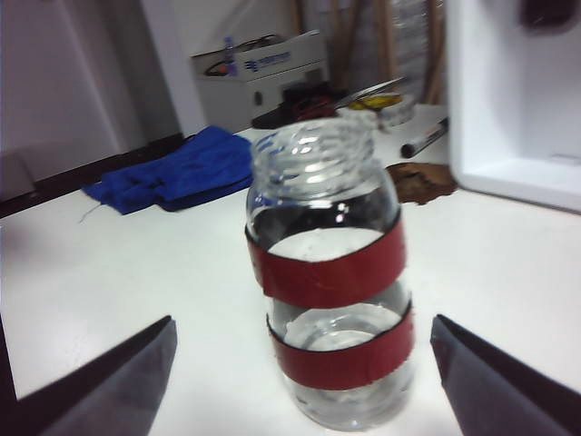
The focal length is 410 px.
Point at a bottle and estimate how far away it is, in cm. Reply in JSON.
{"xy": [325, 233], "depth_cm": 14.3}
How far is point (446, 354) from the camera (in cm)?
10.5
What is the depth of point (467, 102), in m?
0.343
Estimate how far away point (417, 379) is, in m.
0.210
